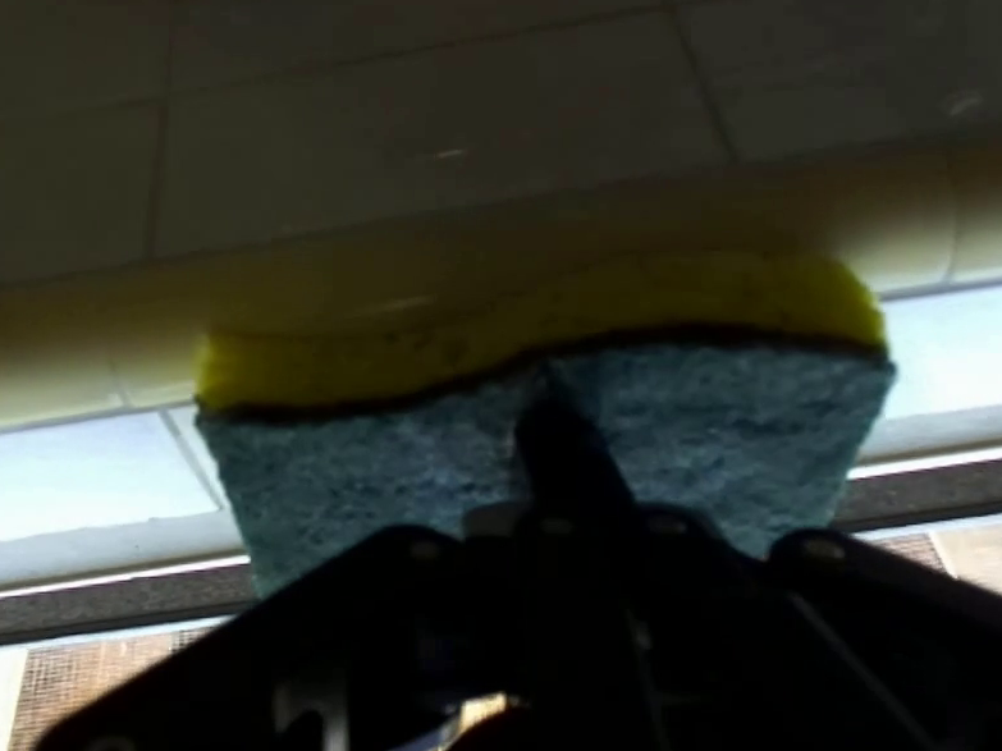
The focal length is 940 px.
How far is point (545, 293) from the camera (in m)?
0.16
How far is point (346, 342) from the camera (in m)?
0.17
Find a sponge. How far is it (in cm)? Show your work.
Position in the image: (712, 353)
Opposite edges: (208, 443), (886, 391)
Size in the image = sqrt((886 - 208)^2 + (443 - 391)^2) = 680 px
Real size: about 11.7 cm
Distance from the camera = focal length * real size / size in the image = 940 * 11.7 / 680 = 16.2 cm
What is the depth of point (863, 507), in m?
0.30
